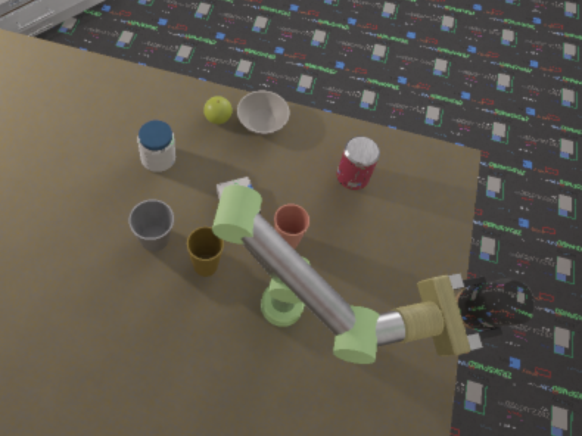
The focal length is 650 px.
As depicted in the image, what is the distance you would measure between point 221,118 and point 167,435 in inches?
26.63

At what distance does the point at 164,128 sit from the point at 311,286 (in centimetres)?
55.2

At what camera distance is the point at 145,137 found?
1.336 m

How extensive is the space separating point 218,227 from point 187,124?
57.8cm

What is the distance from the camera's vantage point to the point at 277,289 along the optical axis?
1.141m

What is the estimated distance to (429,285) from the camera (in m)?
1.076

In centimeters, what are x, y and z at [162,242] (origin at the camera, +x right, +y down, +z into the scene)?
(-25.8, 4.9, 129.1)

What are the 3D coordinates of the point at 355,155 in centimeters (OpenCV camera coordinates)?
(13.4, -13.1, 136.1)

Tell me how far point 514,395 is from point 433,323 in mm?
1174

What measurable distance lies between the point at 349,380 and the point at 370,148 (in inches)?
18.46

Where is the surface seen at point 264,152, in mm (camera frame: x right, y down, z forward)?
(-61, -150, 1470)

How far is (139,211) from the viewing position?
1.292 meters

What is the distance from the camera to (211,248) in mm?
1311

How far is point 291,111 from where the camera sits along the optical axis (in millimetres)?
1531

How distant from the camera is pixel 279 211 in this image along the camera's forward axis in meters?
1.300

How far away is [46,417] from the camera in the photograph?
116.3cm

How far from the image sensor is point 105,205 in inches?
53.74

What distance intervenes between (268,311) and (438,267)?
37.6cm
